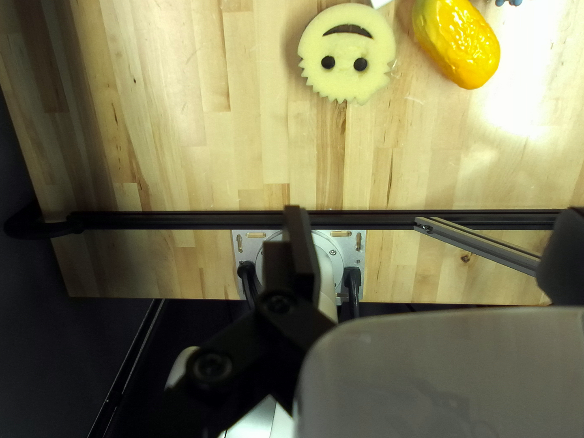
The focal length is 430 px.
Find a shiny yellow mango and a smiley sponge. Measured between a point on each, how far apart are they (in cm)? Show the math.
Shiny yellow mango: pixel (455, 35), depth ≈ 42.9 cm
Smiley sponge: pixel (346, 50), depth ≈ 45.8 cm
Difference across the image ≈ 10.1 cm
Depth difference = 45.8 − 42.9 = 2.9 cm
Straight-line distance = √(difference across the image² + depth difference²) = √(10.1² + 2.9²) = 10.5 cm
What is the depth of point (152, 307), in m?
1.053
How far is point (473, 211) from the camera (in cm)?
56.3
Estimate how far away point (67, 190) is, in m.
0.619
